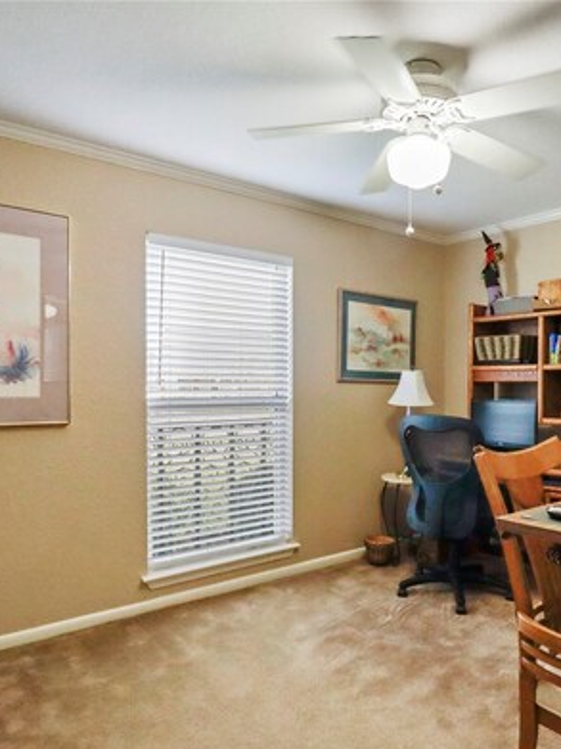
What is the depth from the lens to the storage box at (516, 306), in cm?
365.0
